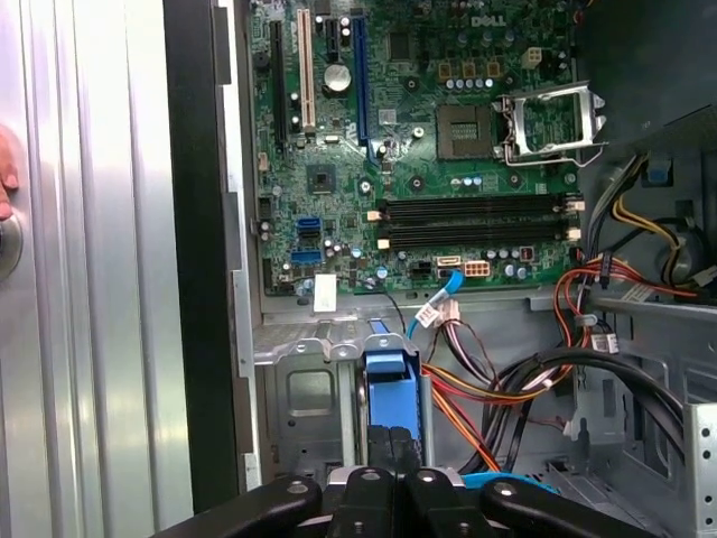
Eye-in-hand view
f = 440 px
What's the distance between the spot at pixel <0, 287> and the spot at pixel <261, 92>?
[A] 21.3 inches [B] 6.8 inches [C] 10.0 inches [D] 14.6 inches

C

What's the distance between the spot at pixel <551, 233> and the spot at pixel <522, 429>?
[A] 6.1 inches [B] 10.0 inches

A

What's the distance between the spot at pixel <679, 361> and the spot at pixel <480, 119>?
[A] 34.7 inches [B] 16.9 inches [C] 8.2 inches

C

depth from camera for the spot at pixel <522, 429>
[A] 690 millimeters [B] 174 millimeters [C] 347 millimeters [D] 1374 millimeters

C

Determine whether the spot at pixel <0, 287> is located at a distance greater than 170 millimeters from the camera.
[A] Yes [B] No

A

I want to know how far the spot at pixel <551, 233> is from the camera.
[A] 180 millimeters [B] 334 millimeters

B

